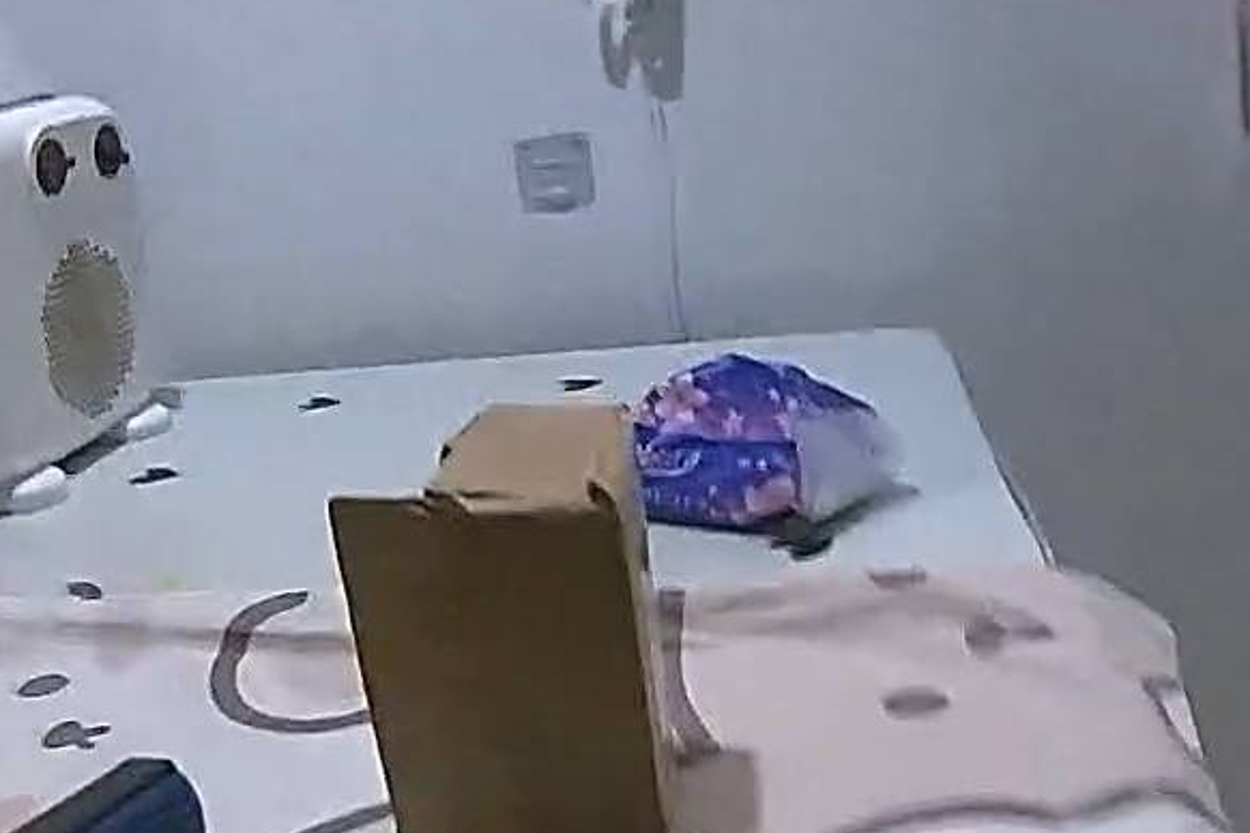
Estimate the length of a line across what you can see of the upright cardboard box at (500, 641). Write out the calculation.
Actual size ≈ 9.6 cm
Opposite edges: (358, 660), (658, 622)
Size in the image = √((658 - 358)² + (660 - 622)²) = 302 px
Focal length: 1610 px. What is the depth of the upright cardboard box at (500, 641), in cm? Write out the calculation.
Distance from the camera = focal length · actual size / size in the image = 1610 · 9.6 / 302 = 51.2 cm
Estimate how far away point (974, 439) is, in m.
0.910
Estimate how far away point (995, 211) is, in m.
1.195
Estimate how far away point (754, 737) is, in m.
0.583
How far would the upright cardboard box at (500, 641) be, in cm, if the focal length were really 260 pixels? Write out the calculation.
Distance from the camera = focal length · actual size / size in the image = 260 · 9.6 / 302 = 8.3 cm
